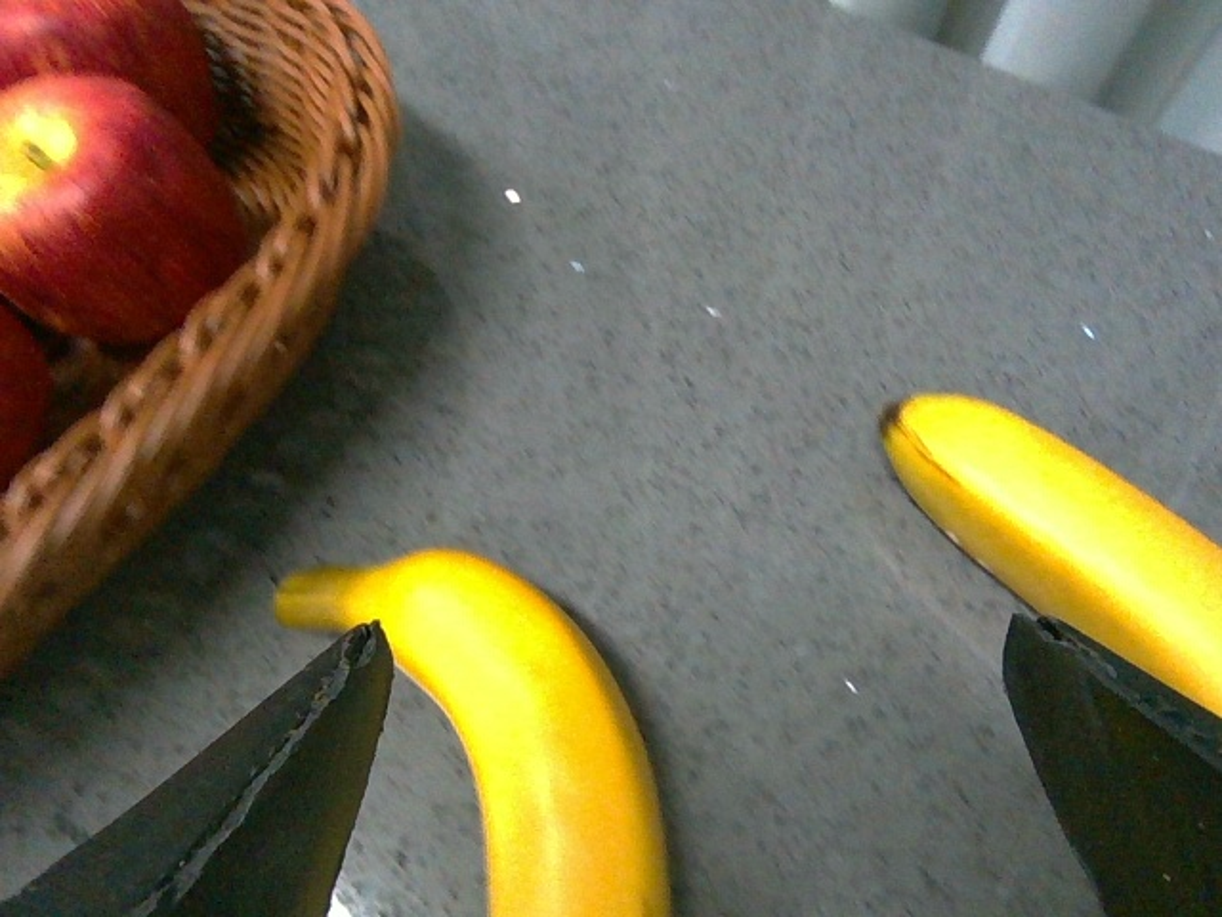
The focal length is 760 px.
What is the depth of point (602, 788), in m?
0.159
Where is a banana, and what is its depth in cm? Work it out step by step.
Location: (1083, 545)
Edge pixels: (1028, 600), (1112, 473)
Span in the image = √((1112 - 1028)² + (600 - 473)²) = 152 px
True span ≈ 4.0 cm
Distance from the camera = focal length × true span / span in the image = 760 × 4.0 / 152 = 20.0 cm
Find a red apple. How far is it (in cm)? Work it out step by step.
Location: (121, 220)
Edge pixels: (124, 81), (124, 342)
Span in the image = 342 - 81 = 261 px
True span ≈ 6.9 cm
Distance from the camera = focal length × true span / span in the image = 760 × 6.9 / 261 = 20.1 cm
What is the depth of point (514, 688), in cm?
17.1
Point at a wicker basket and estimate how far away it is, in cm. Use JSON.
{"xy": [302, 75], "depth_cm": 25.7}
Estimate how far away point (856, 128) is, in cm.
33.3
